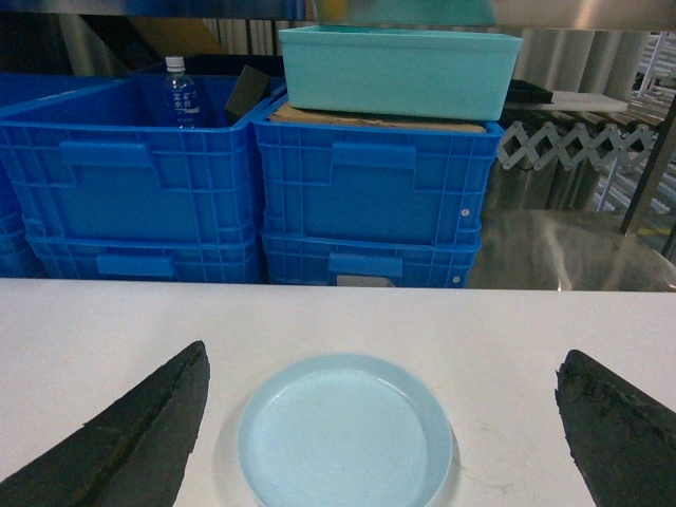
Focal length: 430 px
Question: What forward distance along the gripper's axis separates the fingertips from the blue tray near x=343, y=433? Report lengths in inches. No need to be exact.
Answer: Around 7 inches forward.

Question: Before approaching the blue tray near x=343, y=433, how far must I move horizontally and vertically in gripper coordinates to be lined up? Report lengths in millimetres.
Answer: You'd move 13 millimetres left and 256 millimetres down.

